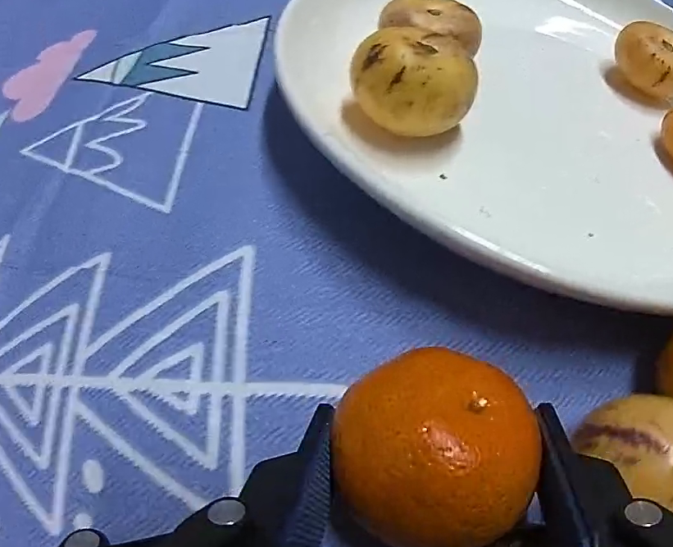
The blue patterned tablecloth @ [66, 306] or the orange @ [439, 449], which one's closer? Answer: The orange
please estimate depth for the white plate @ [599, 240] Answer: 15.9 centimeters
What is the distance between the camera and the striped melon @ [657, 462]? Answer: 9.0 centimeters
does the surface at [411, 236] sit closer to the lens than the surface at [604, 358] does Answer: Nope
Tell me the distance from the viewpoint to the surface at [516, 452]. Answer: 8.9 centimeters
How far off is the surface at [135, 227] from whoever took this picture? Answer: 17.2 centimeters
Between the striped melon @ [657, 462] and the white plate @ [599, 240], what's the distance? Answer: 9.1 centimeters
